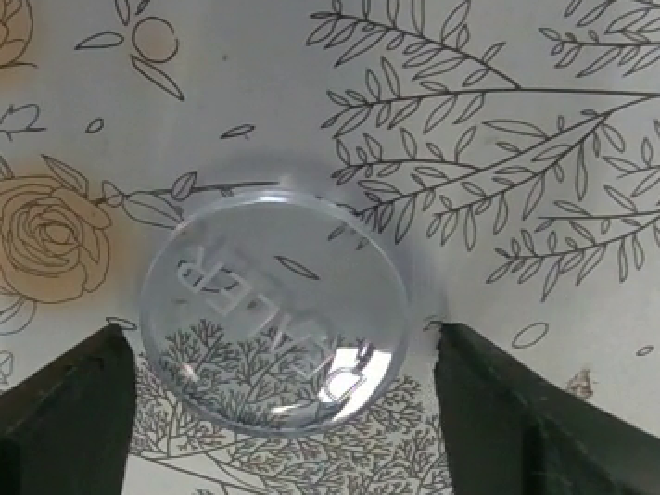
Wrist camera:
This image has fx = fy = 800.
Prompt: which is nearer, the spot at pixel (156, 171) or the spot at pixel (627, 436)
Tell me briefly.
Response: Closer: the spot at pixel (627, 436)

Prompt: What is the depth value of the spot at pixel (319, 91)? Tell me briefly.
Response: It's about 13.5 centimetres away.

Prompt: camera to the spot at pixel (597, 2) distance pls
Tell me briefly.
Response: It's about 12.9 centimetres away.

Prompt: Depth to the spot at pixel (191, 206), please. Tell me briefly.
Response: It's 14.4 centimetres away.

